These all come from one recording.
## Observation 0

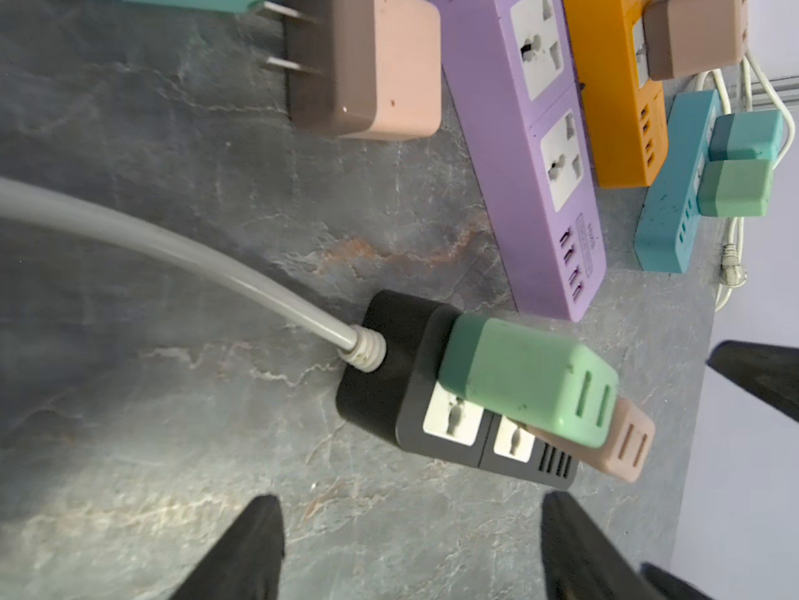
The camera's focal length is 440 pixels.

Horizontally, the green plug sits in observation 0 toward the right.
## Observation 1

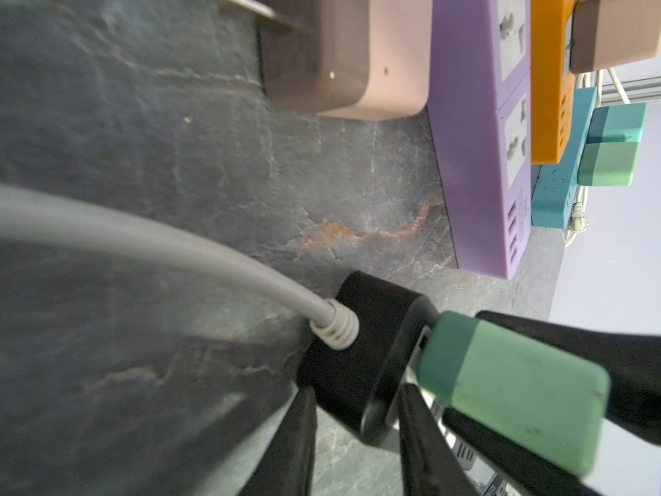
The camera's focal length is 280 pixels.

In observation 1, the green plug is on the right.
